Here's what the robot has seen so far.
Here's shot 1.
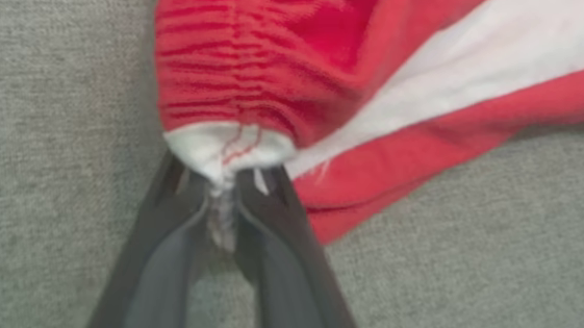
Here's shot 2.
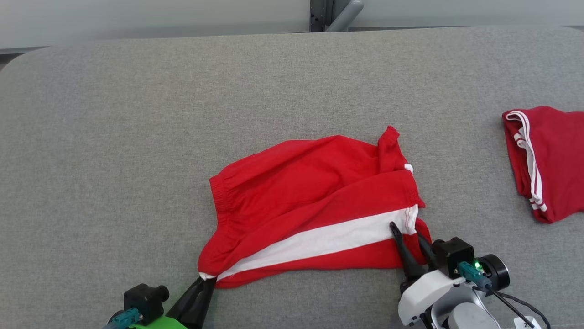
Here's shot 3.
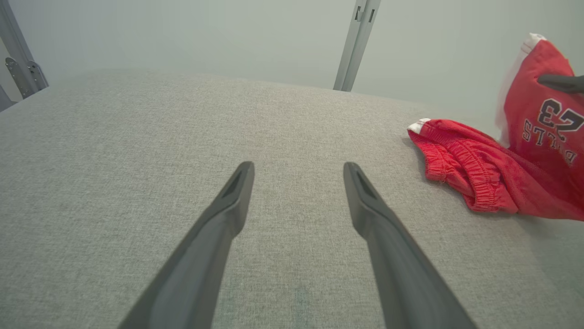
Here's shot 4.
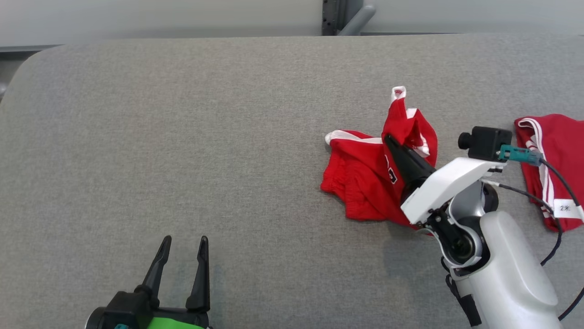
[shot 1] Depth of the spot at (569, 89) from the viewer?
7.0 inches
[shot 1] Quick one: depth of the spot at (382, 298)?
5.3 inches
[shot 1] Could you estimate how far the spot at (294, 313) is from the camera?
2.7 inches
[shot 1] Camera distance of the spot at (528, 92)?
6.6 inches
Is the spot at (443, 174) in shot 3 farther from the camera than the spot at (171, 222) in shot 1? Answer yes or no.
yes
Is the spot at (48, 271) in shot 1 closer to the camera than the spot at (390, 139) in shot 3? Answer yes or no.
yes
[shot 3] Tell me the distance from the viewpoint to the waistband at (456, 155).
9.6 inches
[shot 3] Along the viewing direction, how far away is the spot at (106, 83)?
13.4 inches
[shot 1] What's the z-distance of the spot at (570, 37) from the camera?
7.1 inches
